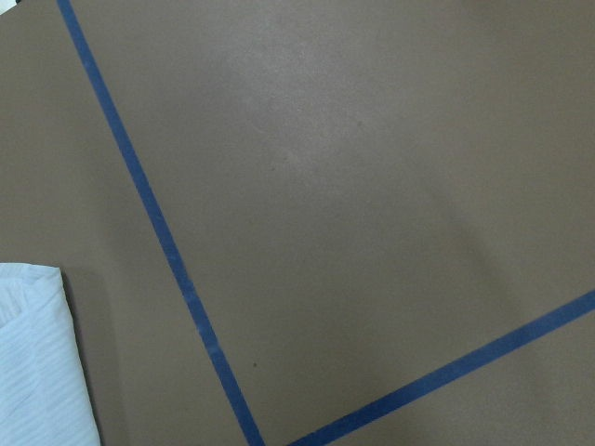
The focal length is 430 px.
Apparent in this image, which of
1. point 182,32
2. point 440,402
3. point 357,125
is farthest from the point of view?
point 182,32

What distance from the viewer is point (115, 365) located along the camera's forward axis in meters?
0.297

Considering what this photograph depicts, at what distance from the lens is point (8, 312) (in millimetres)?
317

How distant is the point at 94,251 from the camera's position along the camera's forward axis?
0.313 meters

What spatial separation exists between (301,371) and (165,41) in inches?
10.31

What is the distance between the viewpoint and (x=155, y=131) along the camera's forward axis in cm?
31.9

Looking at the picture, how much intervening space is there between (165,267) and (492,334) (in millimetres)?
218

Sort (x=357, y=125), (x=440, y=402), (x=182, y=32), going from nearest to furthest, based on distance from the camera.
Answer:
(x=440, y=402)
(x=357, y=125)
(x=182, y=32)

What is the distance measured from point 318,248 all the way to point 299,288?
0.096 ft

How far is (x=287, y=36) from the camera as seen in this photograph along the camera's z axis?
1.027 feet

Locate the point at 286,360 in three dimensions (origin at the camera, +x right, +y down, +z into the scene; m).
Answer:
(-0.008, 0.090, 0.278)

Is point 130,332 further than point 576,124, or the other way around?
point 130,332

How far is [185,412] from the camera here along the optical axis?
284mm

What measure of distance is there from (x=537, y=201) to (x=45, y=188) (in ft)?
1.141

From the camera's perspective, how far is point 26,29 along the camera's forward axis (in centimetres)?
35.3

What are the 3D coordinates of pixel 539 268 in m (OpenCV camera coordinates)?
(0.146, 0.029, 0.261)

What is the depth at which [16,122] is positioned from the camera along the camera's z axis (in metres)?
0.341

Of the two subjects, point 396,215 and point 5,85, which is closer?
point 396,215

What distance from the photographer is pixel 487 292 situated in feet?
0.866

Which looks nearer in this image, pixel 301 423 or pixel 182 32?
pixel 301 423

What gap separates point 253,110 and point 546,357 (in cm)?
24.6

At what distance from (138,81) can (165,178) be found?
82 mm

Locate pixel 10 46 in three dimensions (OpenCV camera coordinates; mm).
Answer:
(-238, -144, 353)
